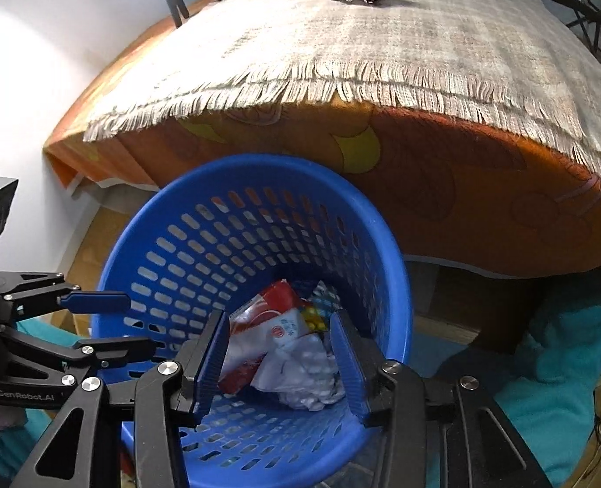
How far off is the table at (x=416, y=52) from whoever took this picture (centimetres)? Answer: around 13.4 centimetres
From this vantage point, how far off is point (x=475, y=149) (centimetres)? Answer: around 11.5 centimetres
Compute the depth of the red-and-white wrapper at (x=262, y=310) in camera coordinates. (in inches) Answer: around 12.8 inches
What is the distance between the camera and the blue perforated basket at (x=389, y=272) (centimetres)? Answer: around 13.4 centimetres
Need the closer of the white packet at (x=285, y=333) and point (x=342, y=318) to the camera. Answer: point (x=342, y=318)
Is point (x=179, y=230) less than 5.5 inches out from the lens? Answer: nope
